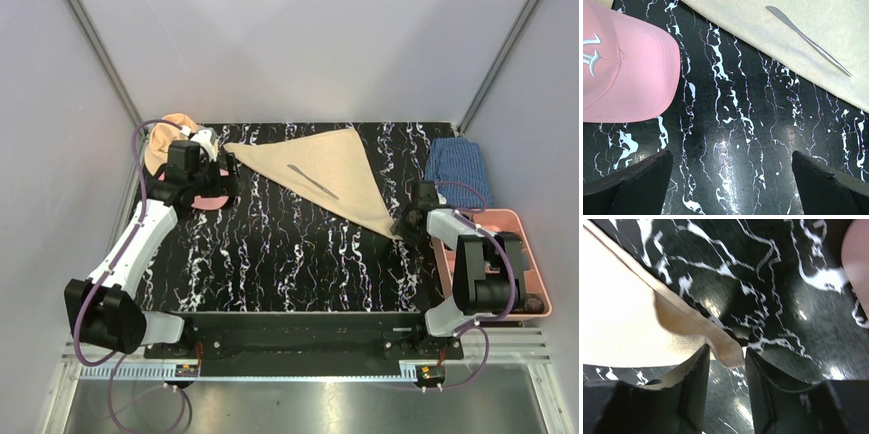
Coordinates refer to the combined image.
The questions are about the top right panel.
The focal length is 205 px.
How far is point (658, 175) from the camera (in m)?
0.119
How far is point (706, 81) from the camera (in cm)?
34.2
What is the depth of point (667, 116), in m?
0.325
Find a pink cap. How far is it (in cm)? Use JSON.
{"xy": [614, 68], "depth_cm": 25.2}
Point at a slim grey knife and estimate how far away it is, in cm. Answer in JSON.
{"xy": [809, 39], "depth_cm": 39.0}
